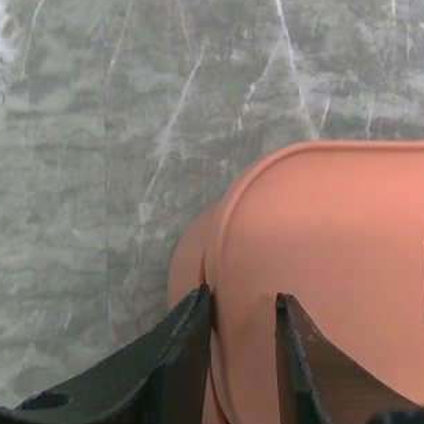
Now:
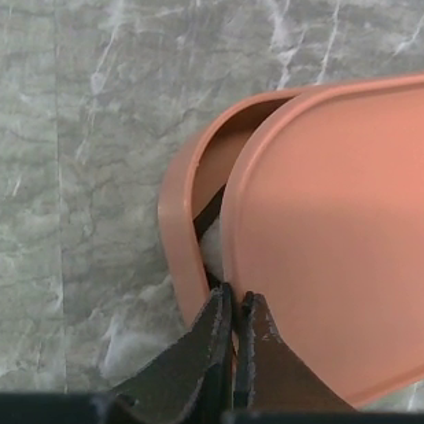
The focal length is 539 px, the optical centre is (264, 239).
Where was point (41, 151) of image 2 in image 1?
[92, 283]
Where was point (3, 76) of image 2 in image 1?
[56, 212]
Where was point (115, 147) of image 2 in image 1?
[162, 274]
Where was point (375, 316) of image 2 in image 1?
out of view
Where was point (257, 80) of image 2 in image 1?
hidden
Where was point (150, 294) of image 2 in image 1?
hidden
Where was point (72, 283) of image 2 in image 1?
hidden
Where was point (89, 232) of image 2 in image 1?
hidden
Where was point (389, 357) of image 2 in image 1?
out of view
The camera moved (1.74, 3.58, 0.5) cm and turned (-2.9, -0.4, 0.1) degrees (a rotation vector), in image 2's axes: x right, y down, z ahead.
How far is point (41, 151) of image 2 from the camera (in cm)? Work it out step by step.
In image 1: (92, 283)
Lens distortion: small
With the camera's turn undone = (92, 283) rotated by (2.9, 0.4, -0.1) degrees = (97, 256)
Parallax in y = 256 - 151 = 105 px
Pixels from centre = 256 - 239 = 17 px
Depth = (focal length · move down - pixels from centre · move ahead) / parallax = (539 · 3.58 - 17 · 0.5) / 105 = (1929.62 - 8.5) / 105 = 1921.12 / 105 = 18.3 cm
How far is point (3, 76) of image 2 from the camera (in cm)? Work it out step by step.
In image 1: (56, 212)
Lens distortion: small
With the camera's turn undone = (56, 212) rotated by (2.9, 0.4, -0.1) degrees = (59, 185)
Parallax in y = 185 - 76 = 109 px
Pixels from centre = 185 - 239 = -54 px
Depth = (focal length · move down - pixels from centre · move ahead) / parallax = (539 · 3.58 - (-54) · 0.5) / 109 = (1929.62 - (-27)) / 109 = 1956.62 / 109 = 18.0 cm
